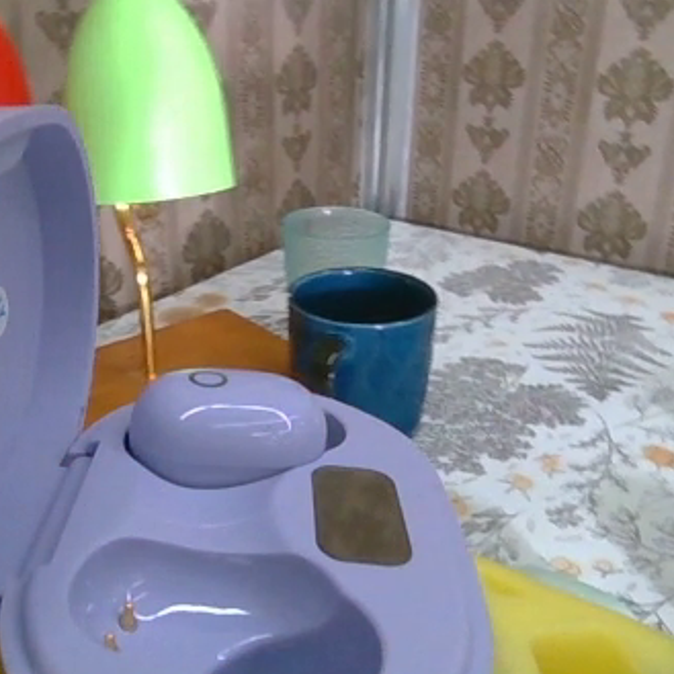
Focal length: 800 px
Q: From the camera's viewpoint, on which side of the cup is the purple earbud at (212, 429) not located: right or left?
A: right
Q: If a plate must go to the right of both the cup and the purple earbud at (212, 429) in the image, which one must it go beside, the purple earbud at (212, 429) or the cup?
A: the cup
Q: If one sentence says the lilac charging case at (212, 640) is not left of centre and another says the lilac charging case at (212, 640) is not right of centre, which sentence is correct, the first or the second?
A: the second
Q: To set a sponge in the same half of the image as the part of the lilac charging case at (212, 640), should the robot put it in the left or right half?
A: left
